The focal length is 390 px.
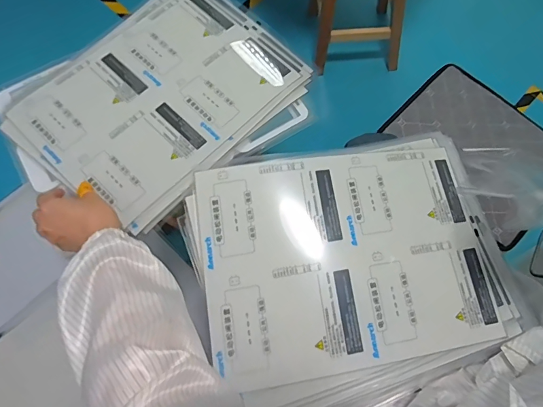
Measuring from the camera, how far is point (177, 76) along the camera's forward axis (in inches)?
26.05

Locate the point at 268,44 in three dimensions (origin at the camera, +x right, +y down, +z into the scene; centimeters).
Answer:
(-0.4, -28.1, 68.2)

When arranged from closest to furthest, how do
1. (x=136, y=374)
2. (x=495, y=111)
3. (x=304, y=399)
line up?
(x=136, y=374) < (x=304, y=399) < (x=495, y=111)

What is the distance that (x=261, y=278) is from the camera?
505 mm

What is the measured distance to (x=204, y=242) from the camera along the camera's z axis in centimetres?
52.5

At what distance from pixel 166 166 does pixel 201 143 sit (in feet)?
0.20

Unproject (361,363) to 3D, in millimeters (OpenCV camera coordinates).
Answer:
(111, 192, 474)

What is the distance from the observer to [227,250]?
0.52 metres

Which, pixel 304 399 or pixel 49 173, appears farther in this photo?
pixel 49 173

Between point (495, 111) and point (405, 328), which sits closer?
point (405, 328)

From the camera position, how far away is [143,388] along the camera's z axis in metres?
0.35

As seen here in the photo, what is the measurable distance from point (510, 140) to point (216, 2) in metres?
0.63

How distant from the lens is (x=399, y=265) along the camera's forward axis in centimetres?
50.1

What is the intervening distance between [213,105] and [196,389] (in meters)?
0.42

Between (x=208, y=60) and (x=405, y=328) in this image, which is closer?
(x=405, y=328)

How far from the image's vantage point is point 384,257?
505 mm

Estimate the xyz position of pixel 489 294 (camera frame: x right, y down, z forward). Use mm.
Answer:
(293, 123, 495)

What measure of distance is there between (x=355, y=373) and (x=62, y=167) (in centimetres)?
51.3

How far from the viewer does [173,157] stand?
620 mm

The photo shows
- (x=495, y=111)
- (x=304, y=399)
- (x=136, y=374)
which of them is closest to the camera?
(x=136, y=374)

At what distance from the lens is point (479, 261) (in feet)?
1.67

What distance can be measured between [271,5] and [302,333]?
1.39m

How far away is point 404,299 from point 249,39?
19.65 inches
